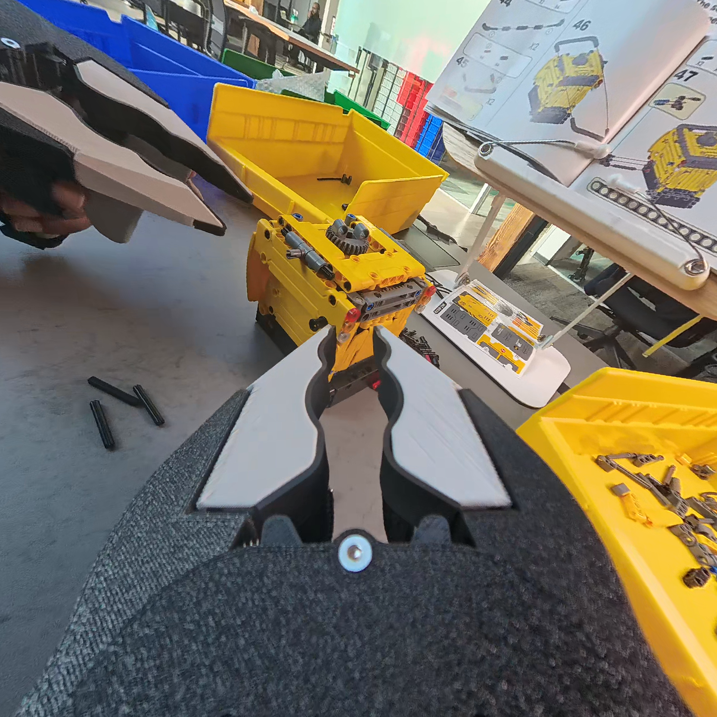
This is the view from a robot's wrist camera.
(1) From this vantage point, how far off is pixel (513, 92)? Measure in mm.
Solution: roughly 275 mm
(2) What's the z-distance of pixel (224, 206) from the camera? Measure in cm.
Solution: roughly 37.7 cm
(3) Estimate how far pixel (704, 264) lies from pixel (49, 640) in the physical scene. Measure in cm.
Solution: roughly 41.3 cm
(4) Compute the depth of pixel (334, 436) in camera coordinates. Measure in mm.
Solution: roughly 213 mm
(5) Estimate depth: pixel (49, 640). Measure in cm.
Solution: roughly 11.3 cm
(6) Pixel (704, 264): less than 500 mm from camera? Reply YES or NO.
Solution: YES
